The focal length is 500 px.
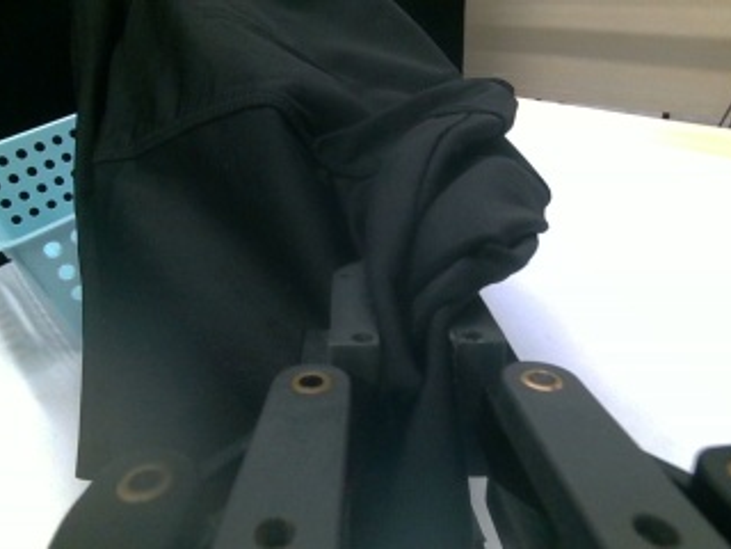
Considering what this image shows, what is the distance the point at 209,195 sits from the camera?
0.166m

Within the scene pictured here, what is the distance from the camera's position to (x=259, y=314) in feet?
0.513

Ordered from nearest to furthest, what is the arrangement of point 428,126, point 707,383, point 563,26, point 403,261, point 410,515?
1. point 410,515
2. point 403,261
3. point 428,126
4. point 707,383
5. point 563,26

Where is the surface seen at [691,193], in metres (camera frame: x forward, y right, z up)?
(0.337, 0.218, 0.054)

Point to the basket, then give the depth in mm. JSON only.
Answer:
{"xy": [21, 191], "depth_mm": 407}

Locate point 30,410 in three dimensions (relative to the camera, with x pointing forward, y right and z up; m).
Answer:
(0.268, -0.186, -0.075)

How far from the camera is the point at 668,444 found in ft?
0.670

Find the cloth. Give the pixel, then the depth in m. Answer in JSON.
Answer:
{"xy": [325, 216], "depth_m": 0.159}

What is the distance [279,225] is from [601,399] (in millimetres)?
165

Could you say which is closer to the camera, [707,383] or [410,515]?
[410,515]

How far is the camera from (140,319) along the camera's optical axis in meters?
0.162

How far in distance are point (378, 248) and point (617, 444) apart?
65mm

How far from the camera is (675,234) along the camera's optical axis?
0.307 meters

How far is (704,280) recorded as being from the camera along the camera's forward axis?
27.4 cm

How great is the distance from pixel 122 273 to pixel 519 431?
0.146 metres

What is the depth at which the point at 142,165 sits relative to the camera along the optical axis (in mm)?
174

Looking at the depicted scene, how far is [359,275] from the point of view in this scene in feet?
0.406

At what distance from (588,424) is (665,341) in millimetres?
217

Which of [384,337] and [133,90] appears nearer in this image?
[384,337]
